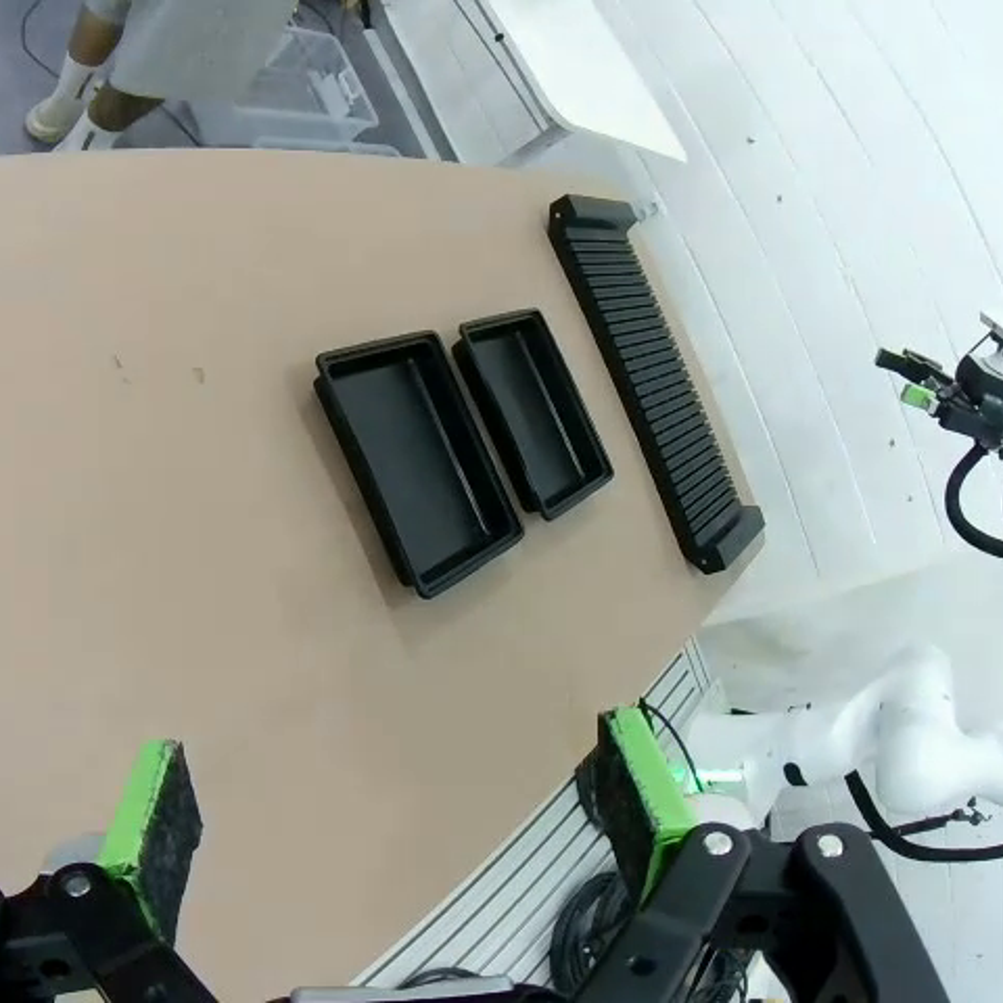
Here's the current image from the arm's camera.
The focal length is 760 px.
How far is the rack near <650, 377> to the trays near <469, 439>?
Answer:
14.7 inches
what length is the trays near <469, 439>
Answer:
7.5 inches
